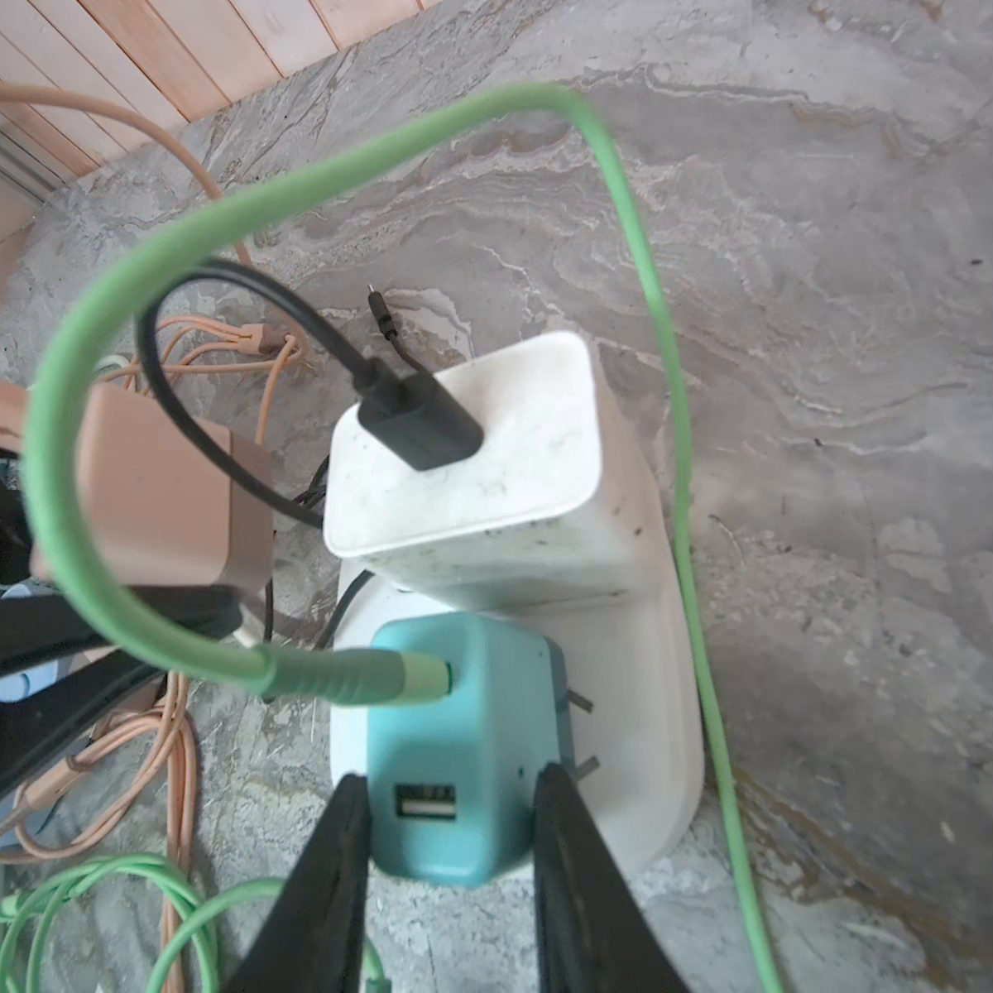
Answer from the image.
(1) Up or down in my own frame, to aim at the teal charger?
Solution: up
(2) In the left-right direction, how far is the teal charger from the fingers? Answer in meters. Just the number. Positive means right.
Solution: +0.005
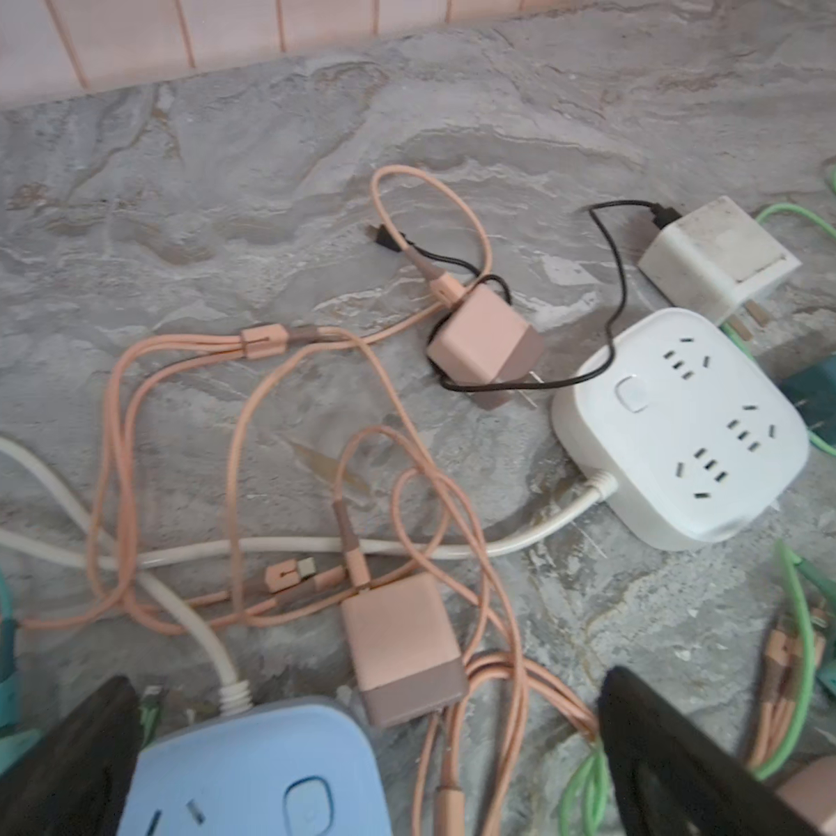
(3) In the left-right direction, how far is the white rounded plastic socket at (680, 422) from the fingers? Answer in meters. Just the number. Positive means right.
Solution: +0.150
